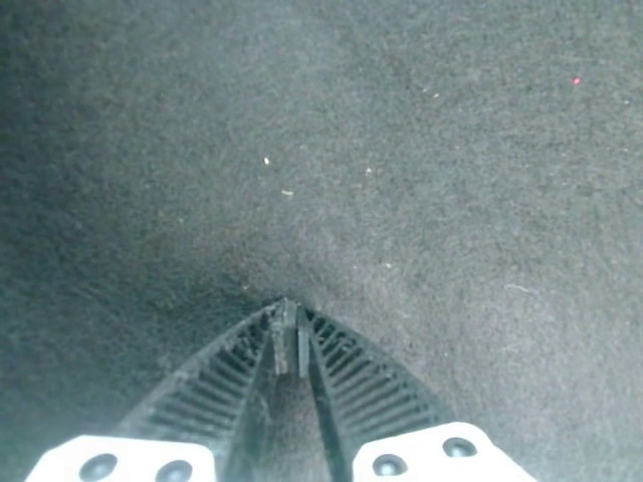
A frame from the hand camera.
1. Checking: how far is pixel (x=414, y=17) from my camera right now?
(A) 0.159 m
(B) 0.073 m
A
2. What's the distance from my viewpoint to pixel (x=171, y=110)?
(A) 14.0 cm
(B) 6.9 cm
A
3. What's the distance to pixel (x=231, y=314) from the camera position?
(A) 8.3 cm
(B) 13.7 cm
B
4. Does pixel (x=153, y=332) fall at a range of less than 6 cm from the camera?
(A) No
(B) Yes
A
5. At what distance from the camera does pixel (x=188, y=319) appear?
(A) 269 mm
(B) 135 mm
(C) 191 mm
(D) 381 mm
B
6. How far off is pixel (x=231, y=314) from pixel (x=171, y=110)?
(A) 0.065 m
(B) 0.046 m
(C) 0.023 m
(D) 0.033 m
A
